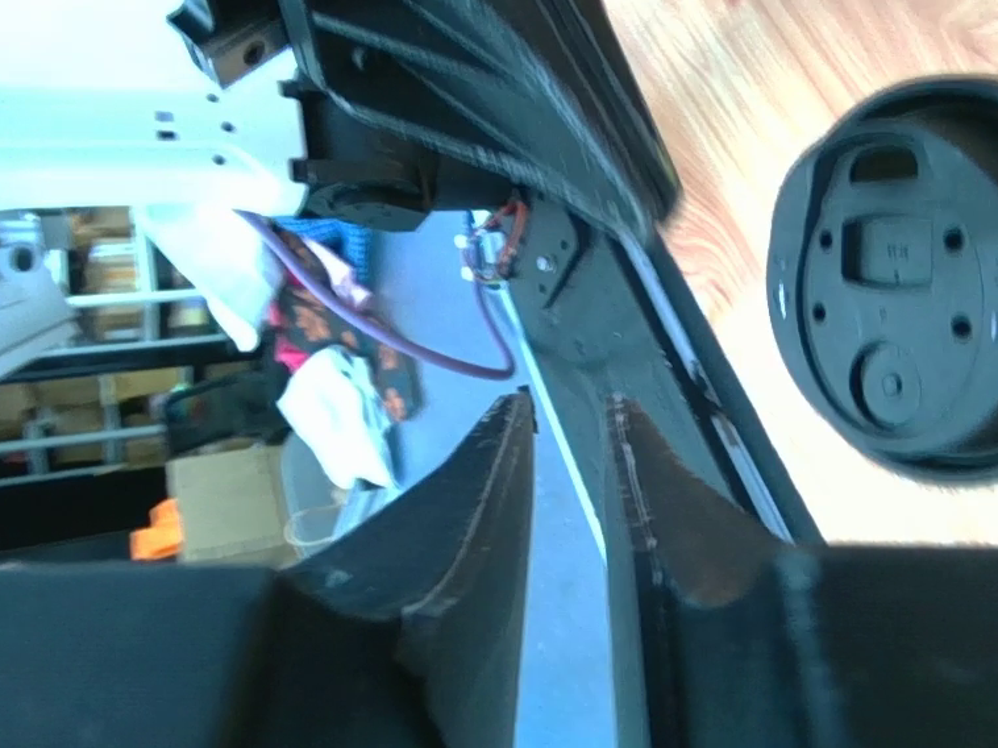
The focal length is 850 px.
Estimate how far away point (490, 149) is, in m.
0.183
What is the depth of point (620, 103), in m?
0.162
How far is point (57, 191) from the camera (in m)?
0.414
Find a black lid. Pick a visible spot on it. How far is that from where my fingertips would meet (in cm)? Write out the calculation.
Where the fingertips would meet: pixel (563, 411), depth: about 14.9 cm
Black lid: pixel (961, 267), depth: about 16.0 cm
Forward = object depth - fingertip depth = 16.0 - 14.9 = 1.1 cm
Right of the fingertips: about 7.5 cm
Down from the fingertips: about -2.6 cm
Distance = sqrt(forward^2 + right^2 + down^2) = sqrt(1.1^2 + 7.5^2 + (-2.6)^2) = 8.0 cm
